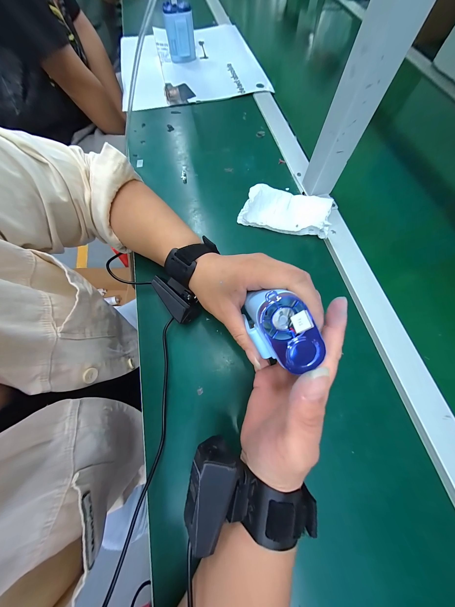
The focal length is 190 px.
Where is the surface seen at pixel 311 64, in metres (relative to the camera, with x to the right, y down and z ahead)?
(0.472, -1.338, 1.072)

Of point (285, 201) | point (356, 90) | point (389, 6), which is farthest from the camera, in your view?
point (285, 201)

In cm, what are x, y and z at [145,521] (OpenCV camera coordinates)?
(-14.3, 38.0, 33.3)

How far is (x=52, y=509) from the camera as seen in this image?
5.22 inches

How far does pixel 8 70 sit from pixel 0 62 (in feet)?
0.046

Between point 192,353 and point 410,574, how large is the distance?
0.922ft

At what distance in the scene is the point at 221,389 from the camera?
0.730ft

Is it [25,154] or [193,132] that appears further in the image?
[193,132]

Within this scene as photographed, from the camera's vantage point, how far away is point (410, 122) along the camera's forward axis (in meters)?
0.512

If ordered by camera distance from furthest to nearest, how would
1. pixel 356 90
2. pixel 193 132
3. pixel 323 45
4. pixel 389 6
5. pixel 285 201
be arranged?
pixel 323 45, pixel 193 132, pixel 285 201, pixel 356 90, pixel 389 6

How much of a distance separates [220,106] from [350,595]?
2.510 feet

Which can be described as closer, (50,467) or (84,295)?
(50,467)

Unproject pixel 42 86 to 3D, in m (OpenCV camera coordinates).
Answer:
(-0.450, -0.527, 0.465)

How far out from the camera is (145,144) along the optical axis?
397 mm

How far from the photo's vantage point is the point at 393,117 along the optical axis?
537 mm

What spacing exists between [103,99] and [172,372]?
28.89 inches

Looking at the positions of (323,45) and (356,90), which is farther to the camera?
(323,45)

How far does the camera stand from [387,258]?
581 mm

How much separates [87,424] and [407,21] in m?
0.454

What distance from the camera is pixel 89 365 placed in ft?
0.649

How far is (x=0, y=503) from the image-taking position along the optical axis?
0.114m

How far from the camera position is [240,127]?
408 mm
